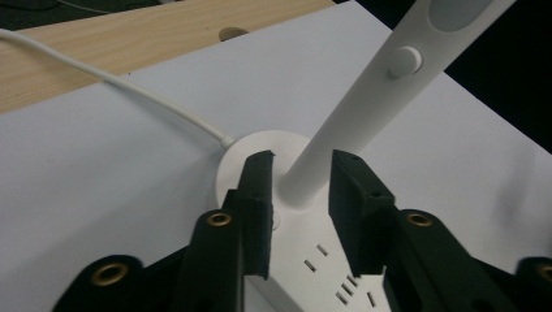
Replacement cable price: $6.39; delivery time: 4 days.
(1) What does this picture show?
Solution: A black two-fingered gripper is positioned around a slanted white post that rises from a white base with outlet slots, on a white surface.
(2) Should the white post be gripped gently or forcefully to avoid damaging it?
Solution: Gently
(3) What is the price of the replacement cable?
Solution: The replacement cable costs $6.39.
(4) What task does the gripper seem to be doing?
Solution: Reaching to grasp a white post
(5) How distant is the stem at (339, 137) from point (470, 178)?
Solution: ~0.276 metres
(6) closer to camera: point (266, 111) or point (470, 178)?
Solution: Should be point (266, 111).
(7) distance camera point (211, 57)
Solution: 0.274 metres or so.
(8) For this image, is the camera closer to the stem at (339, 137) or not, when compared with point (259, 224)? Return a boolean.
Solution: false
